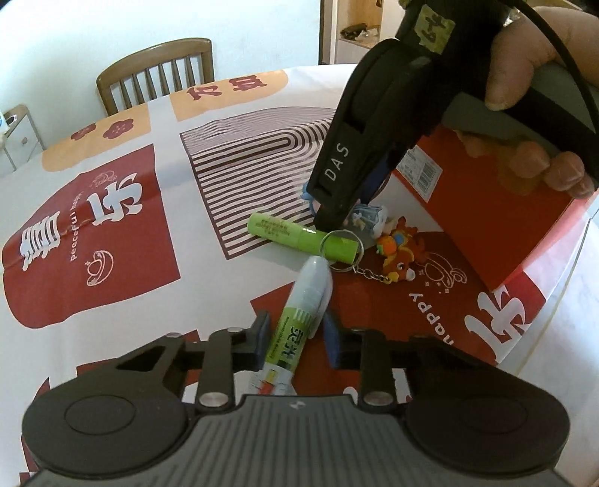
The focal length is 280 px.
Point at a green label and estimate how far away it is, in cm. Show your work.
Position in the image: (292, 332)
Opposite edges: (279, 366), (300, 309)
Apparent size = √((300 − 279)² + (366 − 309)²) = 61 px
Real size ≈ 3.3 cm
Depth = focal length × real size / apparent size = 280 × 3.3 / 61 = 15.1 cm
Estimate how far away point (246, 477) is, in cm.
3.7
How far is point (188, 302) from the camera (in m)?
0.177
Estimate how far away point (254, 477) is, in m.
0.037
